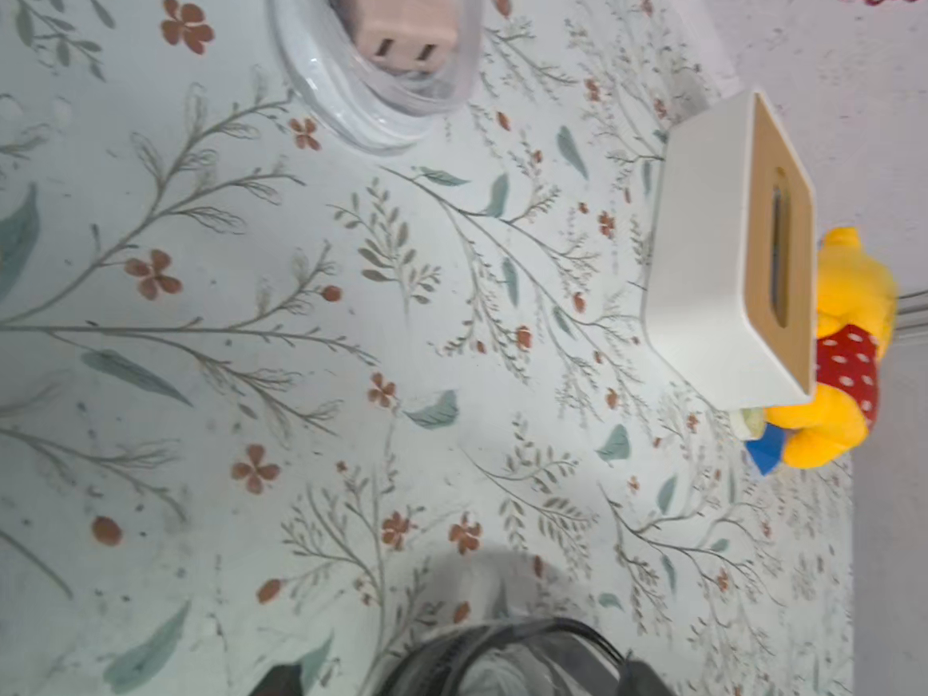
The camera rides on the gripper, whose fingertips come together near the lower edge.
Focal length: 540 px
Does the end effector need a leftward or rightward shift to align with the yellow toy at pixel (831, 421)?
My answer: right.
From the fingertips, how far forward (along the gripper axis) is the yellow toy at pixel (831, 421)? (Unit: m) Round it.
Roughly 0.31 meters.
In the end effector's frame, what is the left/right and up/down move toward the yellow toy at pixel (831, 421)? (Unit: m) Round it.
It's 0.29 meters to the right and 0.13 meters down.
